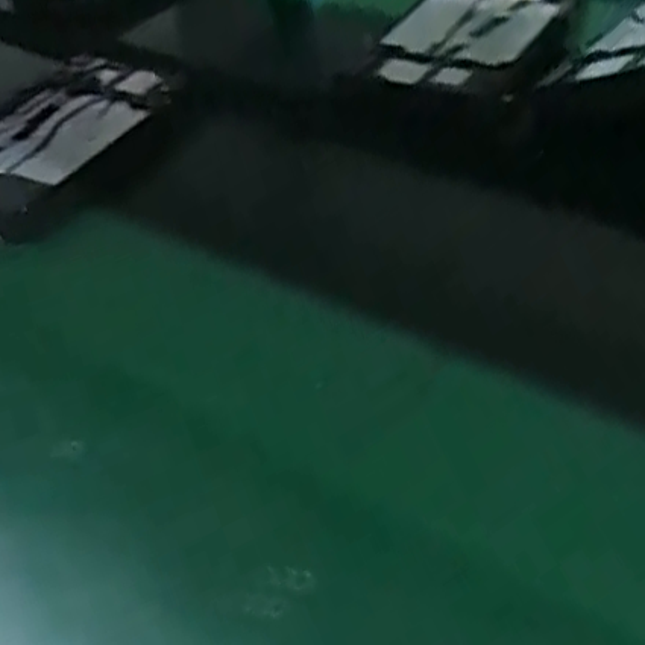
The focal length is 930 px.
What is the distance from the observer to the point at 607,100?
0.739 metres

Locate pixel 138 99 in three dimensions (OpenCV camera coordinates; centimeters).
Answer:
(-17.6, -21.3, 88.0)

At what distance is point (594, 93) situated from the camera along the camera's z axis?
738 millimetres

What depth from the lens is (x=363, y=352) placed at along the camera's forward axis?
2.737ft

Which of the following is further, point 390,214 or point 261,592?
point 261,592

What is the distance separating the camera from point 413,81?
828 millimetres

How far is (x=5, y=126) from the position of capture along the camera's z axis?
33.34 inches

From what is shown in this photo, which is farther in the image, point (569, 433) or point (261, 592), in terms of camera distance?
point (261, 592)

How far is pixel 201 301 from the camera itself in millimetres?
880

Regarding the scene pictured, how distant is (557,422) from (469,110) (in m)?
0.272

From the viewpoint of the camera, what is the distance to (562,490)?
783 mm

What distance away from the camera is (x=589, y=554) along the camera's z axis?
0.782m

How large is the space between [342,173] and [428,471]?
279 millimetres

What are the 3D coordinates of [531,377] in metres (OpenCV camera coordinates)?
(0.170, 0.044, 0.760)

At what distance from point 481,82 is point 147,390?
0.433m

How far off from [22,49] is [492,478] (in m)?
0.859

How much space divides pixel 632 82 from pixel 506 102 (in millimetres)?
102

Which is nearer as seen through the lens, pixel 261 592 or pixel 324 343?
pixel 324 343

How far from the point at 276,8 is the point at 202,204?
0.443m

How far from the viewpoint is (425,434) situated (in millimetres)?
826

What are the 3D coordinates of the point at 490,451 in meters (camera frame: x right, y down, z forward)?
(0.145, 0.111, 0.803)
